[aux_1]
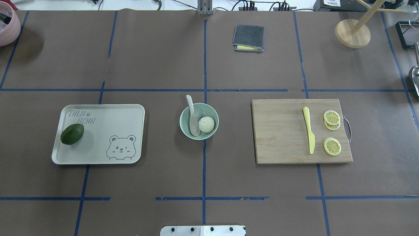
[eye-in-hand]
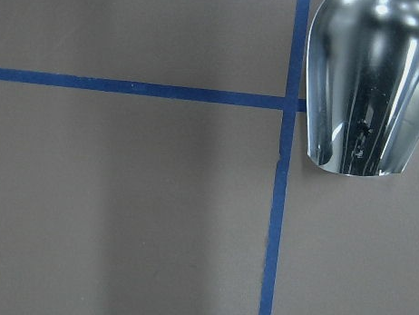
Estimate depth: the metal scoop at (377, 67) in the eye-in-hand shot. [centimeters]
28.5 cm
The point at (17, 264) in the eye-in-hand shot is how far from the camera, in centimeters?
36.4 cm
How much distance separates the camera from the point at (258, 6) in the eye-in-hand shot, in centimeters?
31.7 cm
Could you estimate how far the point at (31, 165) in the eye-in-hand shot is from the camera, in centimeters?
35.3 cm
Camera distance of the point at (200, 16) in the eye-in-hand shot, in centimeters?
32.3 cm
